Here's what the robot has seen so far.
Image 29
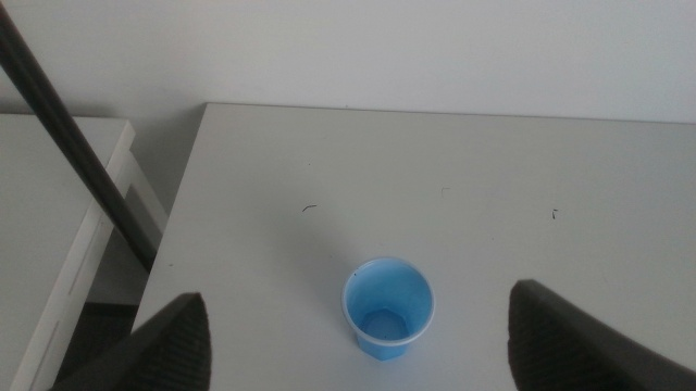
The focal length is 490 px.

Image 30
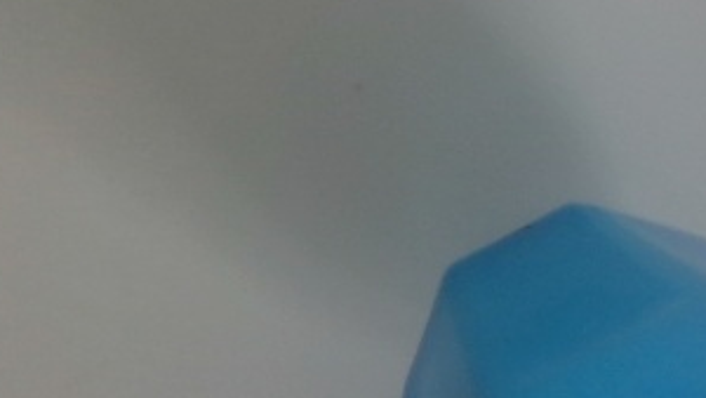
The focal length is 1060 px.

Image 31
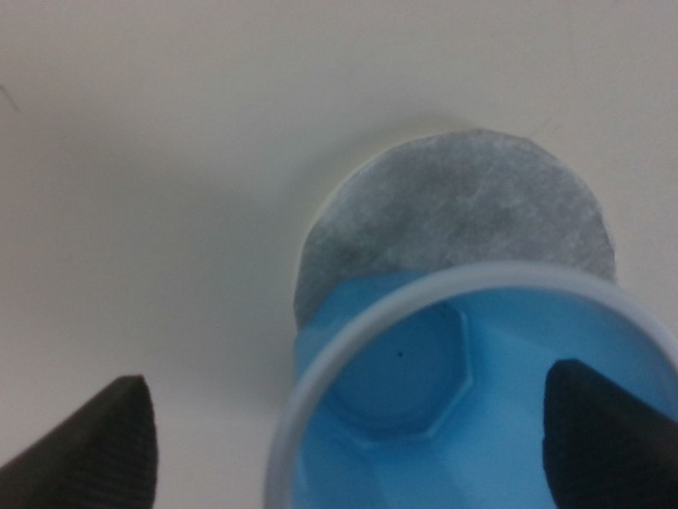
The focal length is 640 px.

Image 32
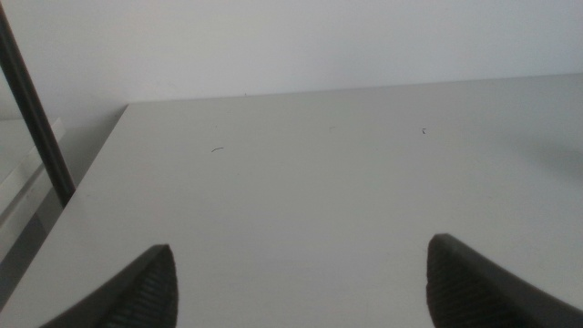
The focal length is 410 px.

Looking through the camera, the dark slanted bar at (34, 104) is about 40 cm away.
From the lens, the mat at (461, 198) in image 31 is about 18 cm away.
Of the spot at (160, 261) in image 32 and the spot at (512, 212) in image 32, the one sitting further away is the spot at (512, 212) in image 32.
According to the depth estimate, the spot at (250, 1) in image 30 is 15 cm from the camera.
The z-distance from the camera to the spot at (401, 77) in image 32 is 64 cm.
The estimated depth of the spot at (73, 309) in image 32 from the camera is 8 cm.
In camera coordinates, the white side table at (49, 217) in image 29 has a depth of 52 cm.
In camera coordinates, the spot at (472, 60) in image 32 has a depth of 62 cm.
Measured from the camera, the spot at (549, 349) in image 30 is 17 cm away.
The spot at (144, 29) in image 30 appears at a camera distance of 15 cm.
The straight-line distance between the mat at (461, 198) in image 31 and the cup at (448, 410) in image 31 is 6 cm.
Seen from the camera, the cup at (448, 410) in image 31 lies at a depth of 19 cm.
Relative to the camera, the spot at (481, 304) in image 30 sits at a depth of 16 cm.
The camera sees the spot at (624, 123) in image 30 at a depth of 15 cm.
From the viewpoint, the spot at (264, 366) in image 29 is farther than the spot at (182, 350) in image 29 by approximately 33 cm.
